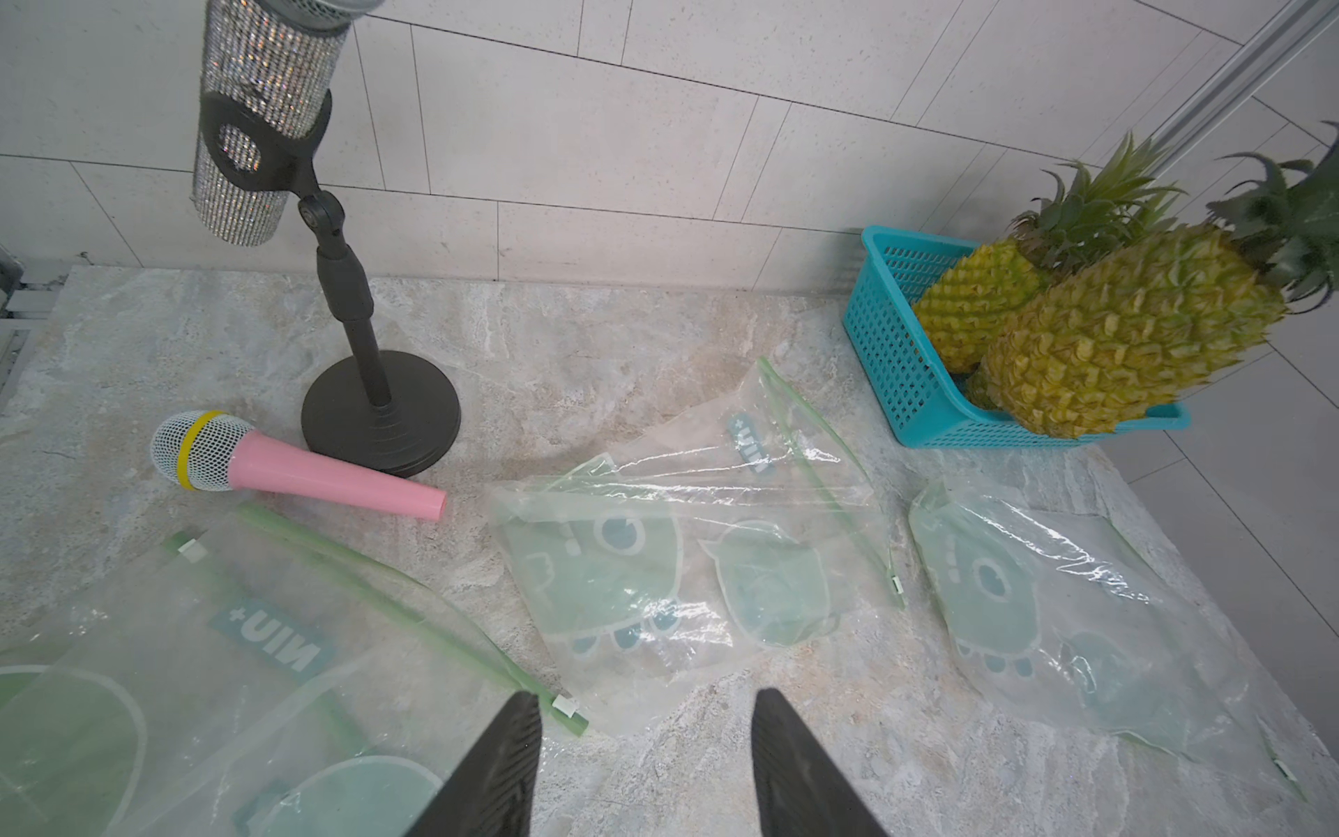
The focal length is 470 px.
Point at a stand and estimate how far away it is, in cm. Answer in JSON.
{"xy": [379, 405], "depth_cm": 36.0}
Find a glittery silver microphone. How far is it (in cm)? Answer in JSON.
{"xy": [272, 42], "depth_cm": 17.1}
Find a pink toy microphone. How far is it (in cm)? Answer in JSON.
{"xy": [211, 451], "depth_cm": 28.9}
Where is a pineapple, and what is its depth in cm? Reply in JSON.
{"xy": [1099, 213], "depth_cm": 44.9}
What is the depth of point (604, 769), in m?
0.298
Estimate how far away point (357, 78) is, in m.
0.347
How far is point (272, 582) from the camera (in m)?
0.297
